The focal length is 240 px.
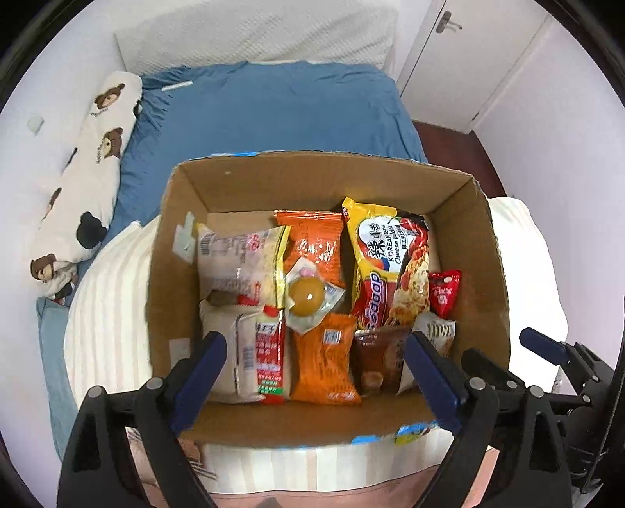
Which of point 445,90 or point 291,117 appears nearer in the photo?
point 291,117

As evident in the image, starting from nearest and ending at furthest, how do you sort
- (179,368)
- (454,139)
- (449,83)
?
(179,368)
(449,83)
(454,139)

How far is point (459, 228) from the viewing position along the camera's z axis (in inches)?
9.96

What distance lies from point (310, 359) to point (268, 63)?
1221mm

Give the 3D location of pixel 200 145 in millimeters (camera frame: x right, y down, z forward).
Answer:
(-376, -395, 686)

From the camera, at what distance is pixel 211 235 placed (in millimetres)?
239

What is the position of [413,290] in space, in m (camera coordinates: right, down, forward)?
(0.109, 0.030, 0.242)

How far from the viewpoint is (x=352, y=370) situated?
23.3cm

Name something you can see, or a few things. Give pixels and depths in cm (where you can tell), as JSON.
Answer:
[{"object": "blue sheet", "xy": [274, 113], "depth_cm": 73.9}, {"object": "red pack", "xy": [444, 293], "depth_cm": 24.5}, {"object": "bear-print pillow", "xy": [90, 156]}, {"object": "yellow Korean cheese noodle pack", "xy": [385, 258], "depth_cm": 24.6}, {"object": "brown pack", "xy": [381, 360], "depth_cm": 22.3}, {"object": "open cardboard box", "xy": [250, 184], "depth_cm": 23.3}]

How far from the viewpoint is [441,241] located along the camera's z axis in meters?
0.289

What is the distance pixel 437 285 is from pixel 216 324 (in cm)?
24.6

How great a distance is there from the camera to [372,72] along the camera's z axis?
2.889ft

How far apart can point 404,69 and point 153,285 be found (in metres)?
1.584

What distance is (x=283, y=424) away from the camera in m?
0.176

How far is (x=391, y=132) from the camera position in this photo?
74.1 cm

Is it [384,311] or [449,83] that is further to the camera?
[449,83]

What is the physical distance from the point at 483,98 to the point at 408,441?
2.025 meters

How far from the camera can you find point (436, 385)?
0.078 metres
